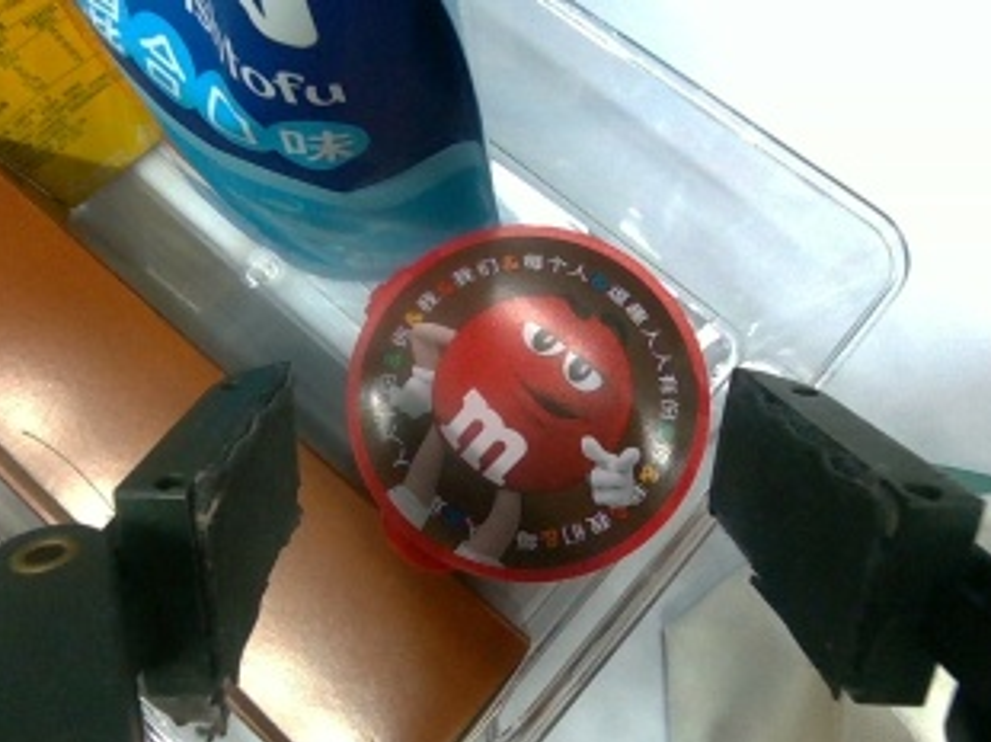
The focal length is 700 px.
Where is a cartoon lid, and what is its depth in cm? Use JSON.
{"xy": [529, 388], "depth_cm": 10.6}
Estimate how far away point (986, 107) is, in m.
0.213
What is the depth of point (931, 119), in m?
0.213
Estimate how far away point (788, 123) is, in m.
0.215
